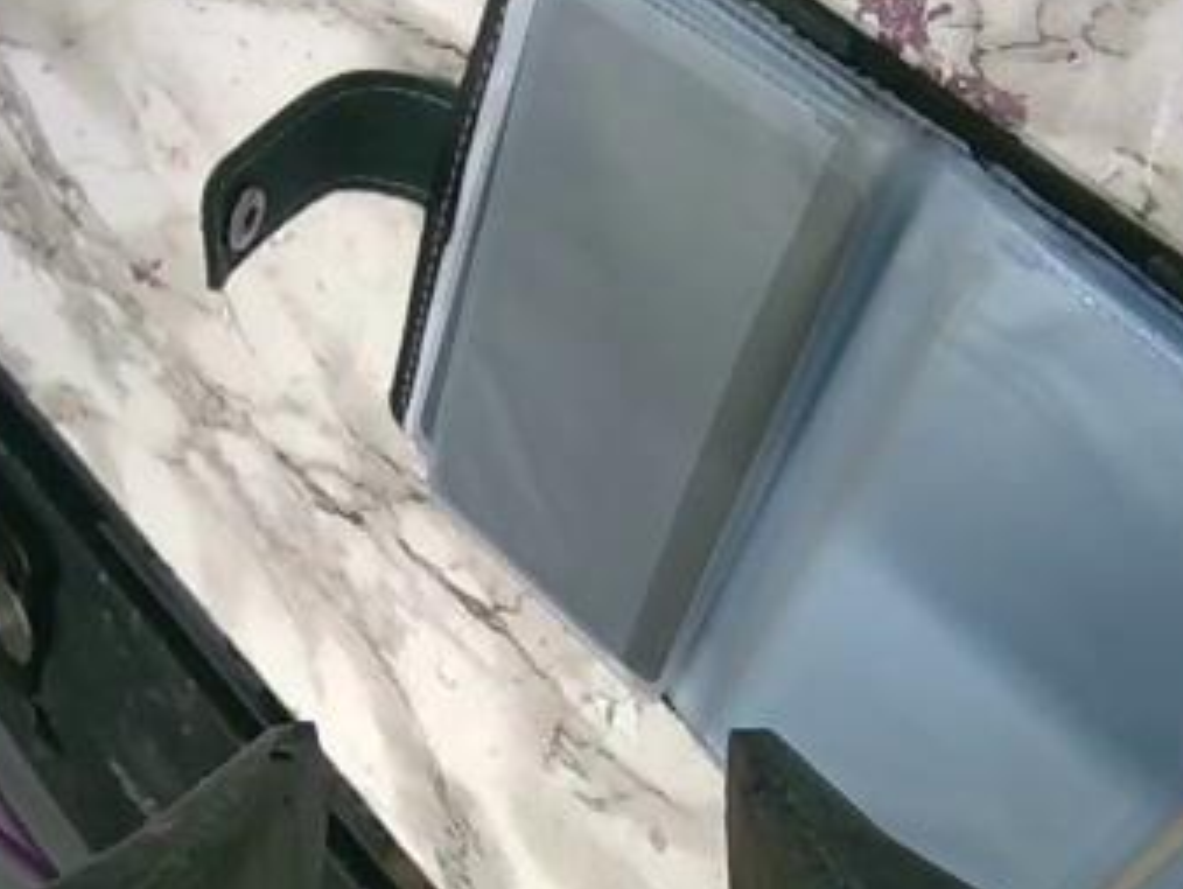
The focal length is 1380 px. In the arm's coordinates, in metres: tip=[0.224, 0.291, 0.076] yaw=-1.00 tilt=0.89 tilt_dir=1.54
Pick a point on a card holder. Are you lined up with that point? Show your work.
Card holder: pixel (901, 463)
Where the gripper would land if lowered straight down: (813, 610)
Error right in the image ≈ 0.012 m
Error up in the image ≈ 0.023 m
Image right, in the arm's axes = (cos(yaw), sin(yaw)) = (cos(-1.00), sin(-1.00)) = (0.540, -0.841)
Image up, in the arm's axes = (-sin(yaw), cos(yaw)) = (0.841, 0.540)
Move = error right × image right + error up × image up = 0.012 × (0.540, -0.841) + 0.023 × (0.841, 0.540) = (0.026, 0.002) m
Goal = tip + move = (0.224, 0.291) + (0.026, 0.002) = (0.250, 0.293) m
Distance to move = √(0.026² + 0.002²) = 0.026 m
Lined up (within 0.02 m)? 0.026 ≥ 0.02, so no
